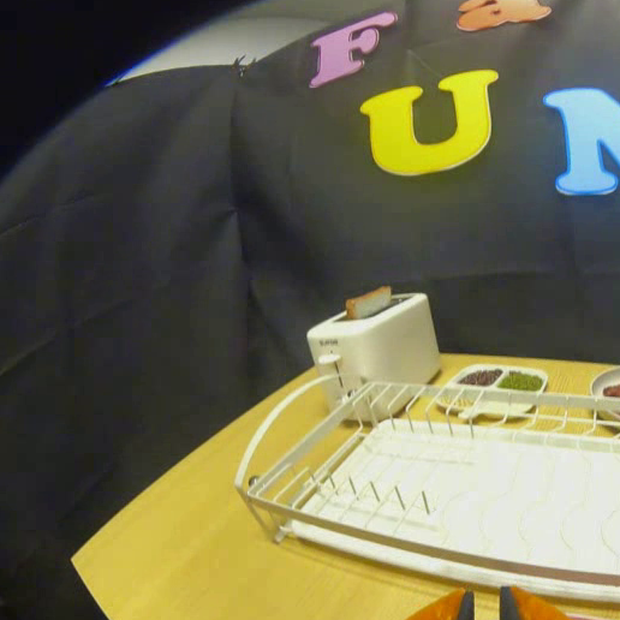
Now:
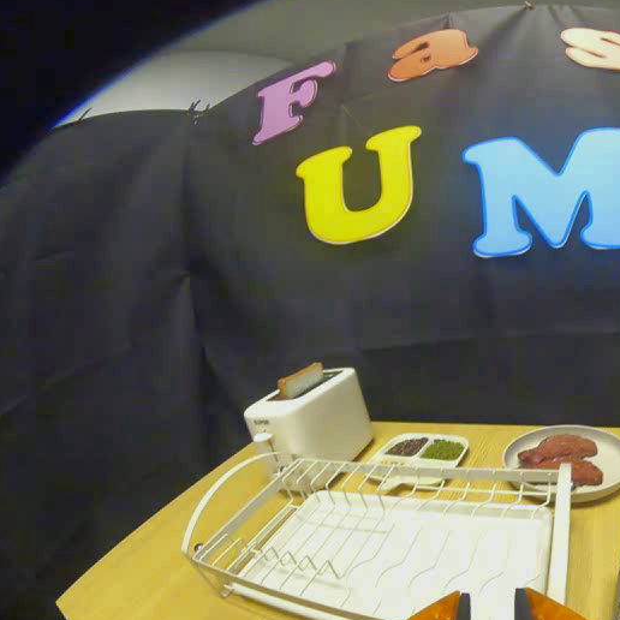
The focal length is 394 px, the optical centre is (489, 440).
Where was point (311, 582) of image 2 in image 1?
[393, 519]
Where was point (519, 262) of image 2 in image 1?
[603, 202]
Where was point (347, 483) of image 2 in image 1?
[424, 412]
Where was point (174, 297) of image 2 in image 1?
[221, 231]
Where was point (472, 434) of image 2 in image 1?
[549, 368]
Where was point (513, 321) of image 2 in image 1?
[597, 259]
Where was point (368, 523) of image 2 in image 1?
[454, 453]
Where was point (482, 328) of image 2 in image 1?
[563, 264]
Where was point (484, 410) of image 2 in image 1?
[559, 349]
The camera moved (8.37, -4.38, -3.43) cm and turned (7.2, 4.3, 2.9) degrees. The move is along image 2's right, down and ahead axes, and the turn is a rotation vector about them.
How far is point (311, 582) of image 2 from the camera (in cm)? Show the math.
Match in image 1: (393, 519)
Lens distortion: too large to triangulate
Estimated depth ~ 40.4 cm
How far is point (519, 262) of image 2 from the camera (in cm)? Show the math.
Match in image 1: (603, 202)
Lens distortion: too large to triangulate
Estimated depth ~ 65.4 cm
